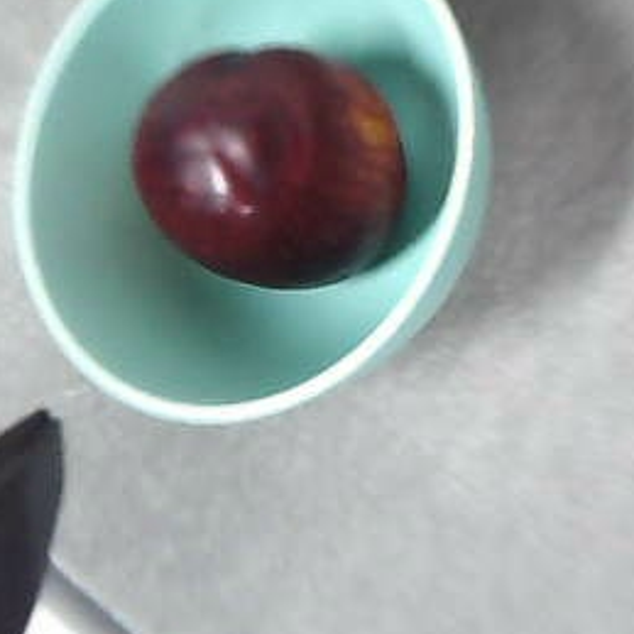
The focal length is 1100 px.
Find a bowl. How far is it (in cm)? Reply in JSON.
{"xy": [106, 280], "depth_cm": 27.6}
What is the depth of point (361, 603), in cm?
26.9
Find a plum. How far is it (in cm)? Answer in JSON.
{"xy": [268, 165], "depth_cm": 24.2}
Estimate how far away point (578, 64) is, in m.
0.275
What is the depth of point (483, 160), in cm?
24.9
